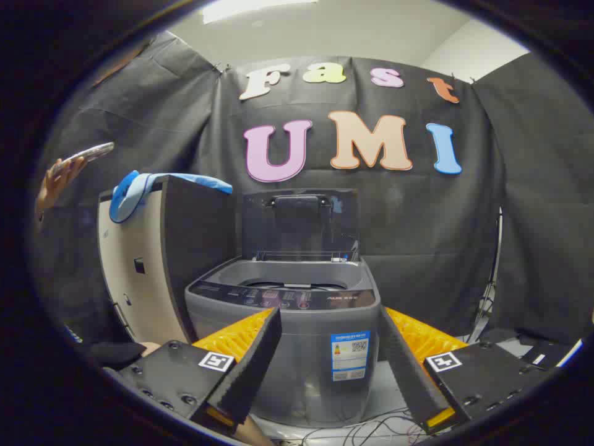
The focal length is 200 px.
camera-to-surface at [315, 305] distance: 11.6 inches
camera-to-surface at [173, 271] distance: 12.9 inches
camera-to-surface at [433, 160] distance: 26.4 inches
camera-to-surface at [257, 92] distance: 32.1 inches
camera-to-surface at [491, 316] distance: 23.2 inches
